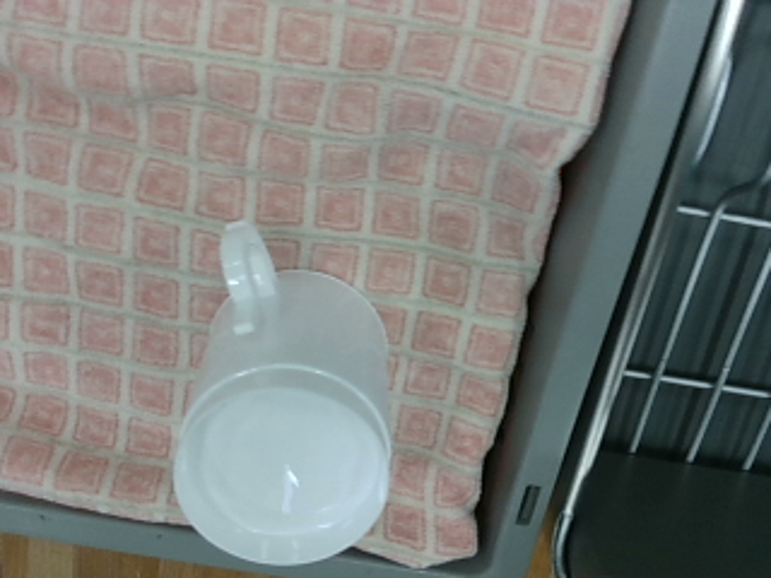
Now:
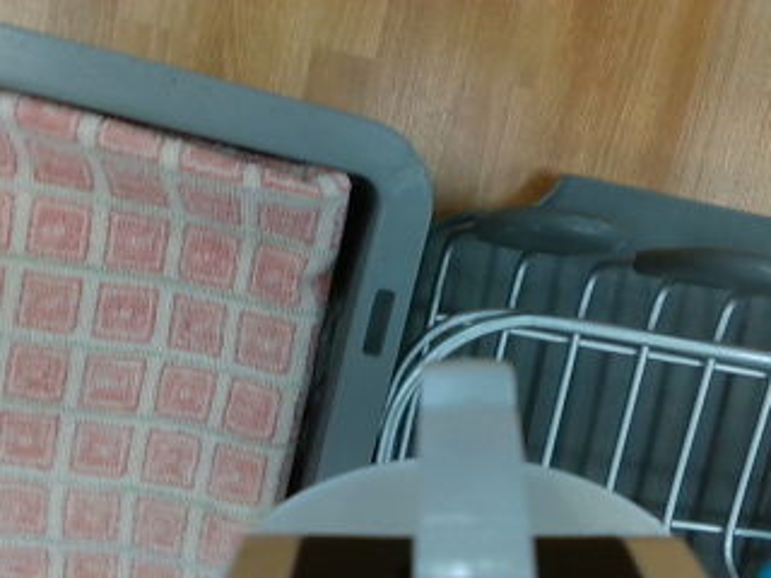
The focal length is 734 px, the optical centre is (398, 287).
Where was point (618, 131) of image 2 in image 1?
out of view
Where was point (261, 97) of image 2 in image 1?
out of view
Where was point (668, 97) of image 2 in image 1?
out of view
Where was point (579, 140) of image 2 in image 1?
out of view
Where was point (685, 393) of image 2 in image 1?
out of view
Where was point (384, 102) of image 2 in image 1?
out of view
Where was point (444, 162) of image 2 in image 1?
out of view
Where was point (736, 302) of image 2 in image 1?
out of view
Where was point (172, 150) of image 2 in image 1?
out of view
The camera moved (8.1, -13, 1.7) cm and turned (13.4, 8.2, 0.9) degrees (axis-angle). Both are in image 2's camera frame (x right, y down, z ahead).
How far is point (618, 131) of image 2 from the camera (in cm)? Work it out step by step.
In image 1: out of view, so can't triangulate
Depth by eye ≈ 34.2 cm
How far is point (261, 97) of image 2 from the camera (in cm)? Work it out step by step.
In image 1: out of view, so can't triangulate
Depth by eye ≈ 20.4 cm
